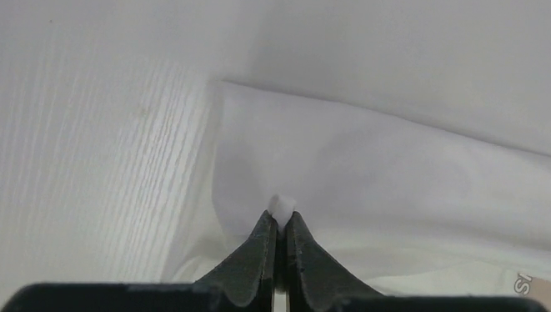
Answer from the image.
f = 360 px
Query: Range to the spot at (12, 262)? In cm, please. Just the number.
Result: 19.9
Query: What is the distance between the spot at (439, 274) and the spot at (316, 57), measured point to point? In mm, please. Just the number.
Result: 166
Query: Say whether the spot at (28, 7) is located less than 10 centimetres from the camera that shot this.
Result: no
